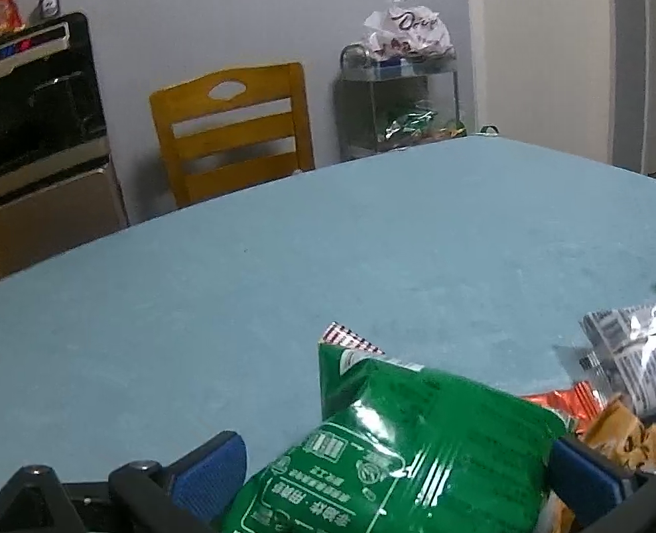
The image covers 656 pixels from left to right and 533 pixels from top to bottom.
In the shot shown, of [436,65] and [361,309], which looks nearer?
[361,309]

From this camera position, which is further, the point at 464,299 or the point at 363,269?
the point at 363,269

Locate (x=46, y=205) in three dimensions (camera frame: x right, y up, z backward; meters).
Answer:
(-0.618, 0.146, -0.952)

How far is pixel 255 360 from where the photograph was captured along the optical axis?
311 millimetres

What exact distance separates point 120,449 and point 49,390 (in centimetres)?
10.5

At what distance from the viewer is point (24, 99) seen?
1055 millimetres

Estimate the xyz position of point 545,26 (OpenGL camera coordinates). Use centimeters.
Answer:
(95.1, 113.9, -193.1)

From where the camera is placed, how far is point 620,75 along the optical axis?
2016 millimetres

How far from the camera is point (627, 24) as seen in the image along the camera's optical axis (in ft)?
6.293

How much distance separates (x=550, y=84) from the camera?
206.4 cm

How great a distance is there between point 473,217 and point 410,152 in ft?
0.921

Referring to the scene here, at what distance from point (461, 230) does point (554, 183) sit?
0.585 ft

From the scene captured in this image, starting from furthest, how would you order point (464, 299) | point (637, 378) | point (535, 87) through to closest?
1. point (535, 87)
2. point (464, 299)
3. point (637, 378)

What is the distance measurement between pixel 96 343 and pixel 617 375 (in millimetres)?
364

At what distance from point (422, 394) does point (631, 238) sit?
363mm

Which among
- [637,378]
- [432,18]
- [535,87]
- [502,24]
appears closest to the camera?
[637,378]

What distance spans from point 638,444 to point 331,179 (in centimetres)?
52.9

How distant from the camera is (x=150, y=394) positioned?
11.61 inches

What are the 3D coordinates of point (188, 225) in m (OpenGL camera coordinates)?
(-0.163, 0.050, -0.564)

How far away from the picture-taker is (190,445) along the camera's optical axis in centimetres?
24.8

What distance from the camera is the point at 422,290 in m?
0.358

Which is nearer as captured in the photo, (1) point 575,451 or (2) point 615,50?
(1) point 575,451

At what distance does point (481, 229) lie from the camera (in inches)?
17.41
